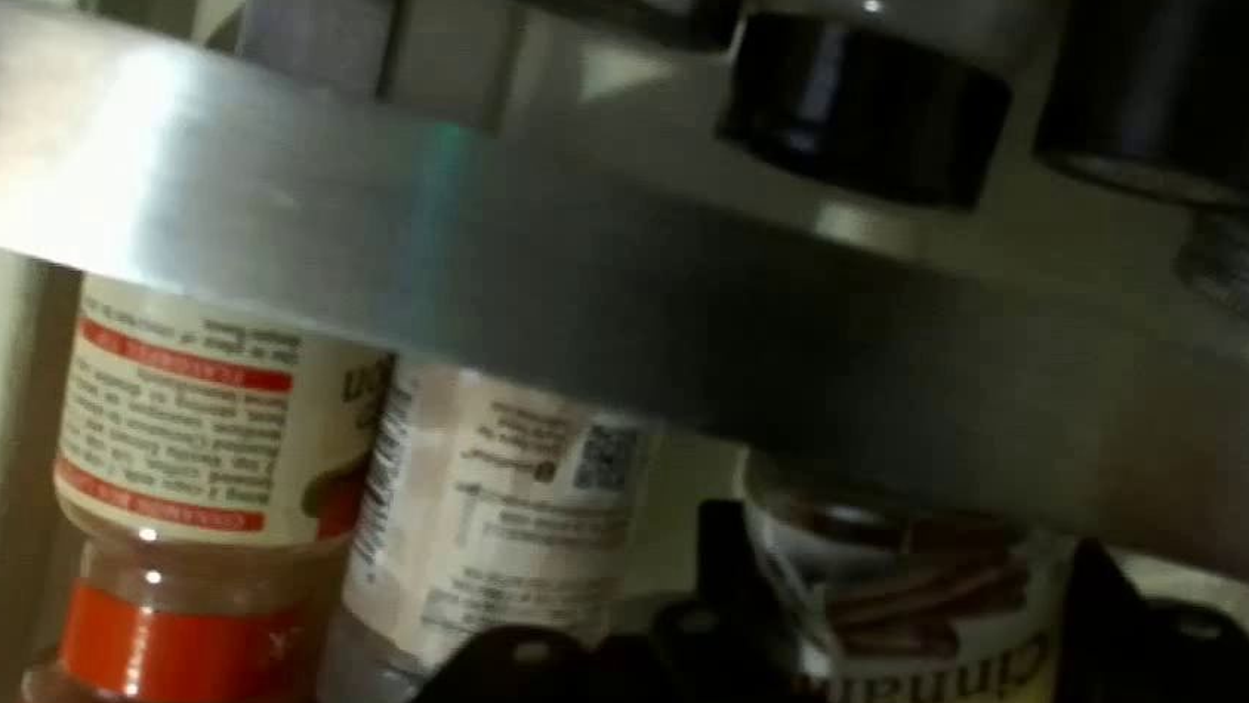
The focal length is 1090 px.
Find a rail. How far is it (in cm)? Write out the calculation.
Location: (611, 301)
Endpoints: (707, 431), (766, 222)
Size in the image = sqrt((766 - 707)**2 + (431 - 222)**2) = 217 px
Physical size ~ 2.3 cm
Distance from the camera = focal length * physical size / size in the image = 1090 * 2.3 / 217 = 11.6 cm
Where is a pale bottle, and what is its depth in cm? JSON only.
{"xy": [511, 505], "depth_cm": 15.4}
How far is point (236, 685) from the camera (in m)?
0.166
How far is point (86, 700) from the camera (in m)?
0.161
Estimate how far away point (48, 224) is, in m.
0.108
